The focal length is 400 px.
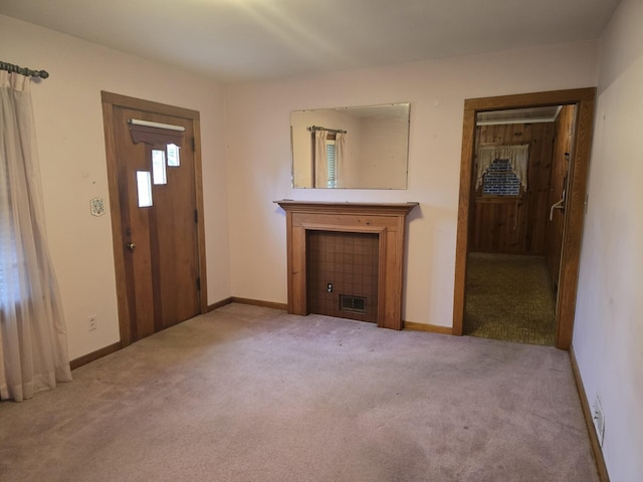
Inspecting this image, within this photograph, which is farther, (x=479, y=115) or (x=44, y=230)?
(x=479, y=115)

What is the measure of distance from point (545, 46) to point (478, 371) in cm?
247

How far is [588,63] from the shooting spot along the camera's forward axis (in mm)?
2939

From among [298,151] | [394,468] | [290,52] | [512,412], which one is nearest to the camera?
[394,468]

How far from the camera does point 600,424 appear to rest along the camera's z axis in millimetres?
1972

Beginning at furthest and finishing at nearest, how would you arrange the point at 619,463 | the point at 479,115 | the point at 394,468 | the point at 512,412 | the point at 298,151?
the point at 479,115 → the point at 298,151 → the point at 512,412 → the point at 394,468 → the point at 619,463

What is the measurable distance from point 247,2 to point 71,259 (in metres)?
2.13

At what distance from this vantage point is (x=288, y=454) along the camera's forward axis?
2.03 m

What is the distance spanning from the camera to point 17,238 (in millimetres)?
2463

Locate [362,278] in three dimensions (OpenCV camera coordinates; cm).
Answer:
(40, 37, 395)

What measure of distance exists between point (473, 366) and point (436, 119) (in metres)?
2.03

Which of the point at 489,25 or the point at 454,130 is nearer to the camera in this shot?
the point at 489,25

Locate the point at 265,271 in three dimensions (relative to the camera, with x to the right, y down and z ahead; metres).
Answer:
(-0.61, 0.33, 4.38)

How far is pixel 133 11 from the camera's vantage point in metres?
2.39

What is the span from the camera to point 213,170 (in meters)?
4.18

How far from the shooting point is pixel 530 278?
5652 millimetres

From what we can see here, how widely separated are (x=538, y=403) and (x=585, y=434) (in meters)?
0.33

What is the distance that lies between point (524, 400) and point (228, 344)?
7.35 ft

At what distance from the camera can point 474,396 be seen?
102 inches

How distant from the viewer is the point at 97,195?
3049mm

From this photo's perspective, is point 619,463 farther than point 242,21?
No

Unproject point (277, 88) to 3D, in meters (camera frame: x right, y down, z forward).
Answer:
(-0.44, -1.52, 4.03)

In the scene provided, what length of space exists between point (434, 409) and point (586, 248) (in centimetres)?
159
